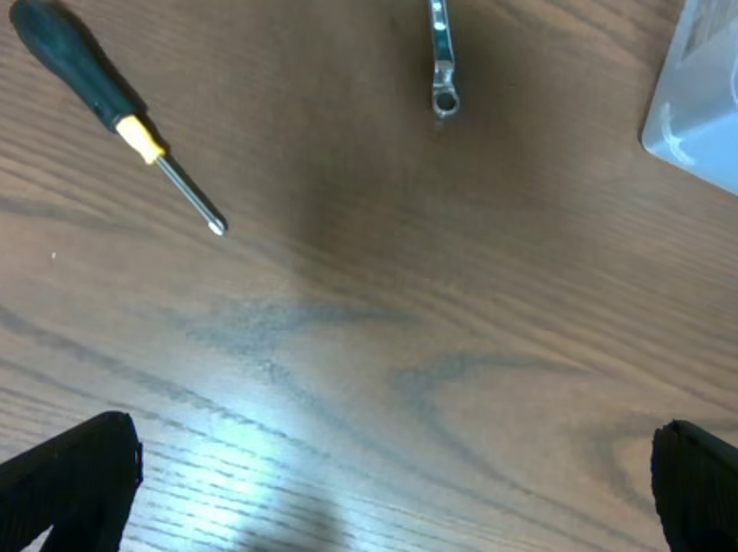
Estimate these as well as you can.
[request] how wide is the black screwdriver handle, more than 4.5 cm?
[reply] no
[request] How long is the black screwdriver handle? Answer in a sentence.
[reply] At full length, the black screwdriver handle measures close to 7.7 cm.
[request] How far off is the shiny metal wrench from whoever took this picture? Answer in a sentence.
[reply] The distance between the lens and the shiny metal wrench is 29.2 cm.
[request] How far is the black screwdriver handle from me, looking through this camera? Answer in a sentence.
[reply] The depth of the black screwdriver handle is 25.6 cm.
